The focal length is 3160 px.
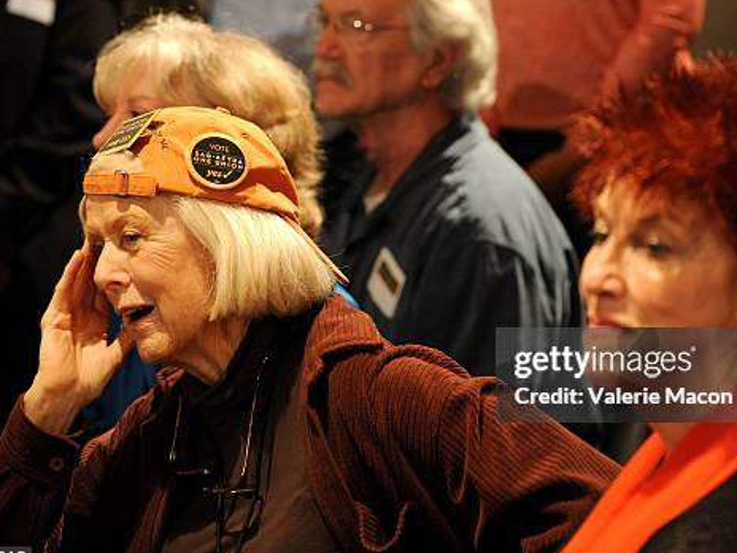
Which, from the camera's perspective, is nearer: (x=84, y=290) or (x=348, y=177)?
(x=84, y=290)

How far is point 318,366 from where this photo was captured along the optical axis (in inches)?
164

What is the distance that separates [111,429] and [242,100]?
0.83 metres

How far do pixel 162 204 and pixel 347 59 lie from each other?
1894 mm

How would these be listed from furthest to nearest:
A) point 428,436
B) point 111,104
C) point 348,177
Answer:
point 348,177
point 111,104
point 428,436

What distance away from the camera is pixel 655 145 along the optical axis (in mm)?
3412

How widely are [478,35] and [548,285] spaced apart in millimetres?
860

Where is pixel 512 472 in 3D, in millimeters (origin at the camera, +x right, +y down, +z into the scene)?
(176, 240, 3868)

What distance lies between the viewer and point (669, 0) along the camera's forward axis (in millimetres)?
5707

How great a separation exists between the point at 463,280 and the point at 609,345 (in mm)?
1836

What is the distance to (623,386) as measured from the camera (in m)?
3.62

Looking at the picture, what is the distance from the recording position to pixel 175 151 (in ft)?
13.9

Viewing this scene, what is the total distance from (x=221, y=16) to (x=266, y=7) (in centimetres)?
9

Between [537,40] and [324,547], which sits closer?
[324,547]

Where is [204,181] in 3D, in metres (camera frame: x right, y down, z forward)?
(-0.22, -0.13, 4.21)

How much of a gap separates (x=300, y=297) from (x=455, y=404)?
1.29 ft

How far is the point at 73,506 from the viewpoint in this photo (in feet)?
14.8

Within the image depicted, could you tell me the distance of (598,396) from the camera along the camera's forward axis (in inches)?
155

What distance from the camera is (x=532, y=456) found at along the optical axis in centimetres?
389

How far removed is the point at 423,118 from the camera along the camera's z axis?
609 centimetres

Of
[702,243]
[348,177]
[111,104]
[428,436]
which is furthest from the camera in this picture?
[348,177]

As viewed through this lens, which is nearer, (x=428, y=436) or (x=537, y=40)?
(x=428, y=436)

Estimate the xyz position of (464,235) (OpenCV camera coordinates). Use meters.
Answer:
(0.17, -0.07, 5.49)
